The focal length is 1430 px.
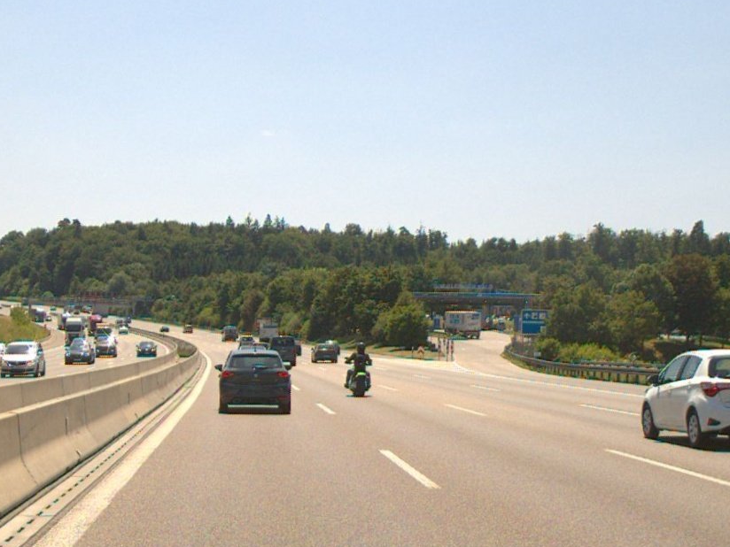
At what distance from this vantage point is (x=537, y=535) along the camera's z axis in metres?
12.4

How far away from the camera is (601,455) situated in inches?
869

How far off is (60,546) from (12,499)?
6.65 ft

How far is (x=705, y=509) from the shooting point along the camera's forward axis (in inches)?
575

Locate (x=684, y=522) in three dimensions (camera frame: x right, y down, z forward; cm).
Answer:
(298, 223, 1351)

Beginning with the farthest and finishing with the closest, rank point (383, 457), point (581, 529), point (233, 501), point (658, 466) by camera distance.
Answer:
point (383, 457) → point (658, 466) → point (233, 501) → point (581, 529)

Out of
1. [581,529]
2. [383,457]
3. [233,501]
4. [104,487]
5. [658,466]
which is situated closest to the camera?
[581,529]

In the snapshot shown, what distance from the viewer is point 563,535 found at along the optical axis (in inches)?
488

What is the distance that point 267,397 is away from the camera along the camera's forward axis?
31496 mm

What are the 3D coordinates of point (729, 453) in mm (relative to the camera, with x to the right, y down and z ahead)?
(5411, 2564, 21587)

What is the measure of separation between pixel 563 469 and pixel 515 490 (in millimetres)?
2937

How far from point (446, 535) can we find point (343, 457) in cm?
930

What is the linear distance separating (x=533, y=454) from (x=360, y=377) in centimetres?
2216

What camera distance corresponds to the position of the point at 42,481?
49.7 feet

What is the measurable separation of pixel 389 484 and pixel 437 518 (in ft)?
11.3

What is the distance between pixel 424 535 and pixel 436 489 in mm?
4114

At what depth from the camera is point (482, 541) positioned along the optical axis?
12.0 metres

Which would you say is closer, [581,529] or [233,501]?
[581,529]

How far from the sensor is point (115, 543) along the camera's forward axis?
37.8 feet

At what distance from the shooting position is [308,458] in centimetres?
2105

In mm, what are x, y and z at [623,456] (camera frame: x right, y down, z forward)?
(3918, 2657, 21961)

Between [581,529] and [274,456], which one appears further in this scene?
[274,456]
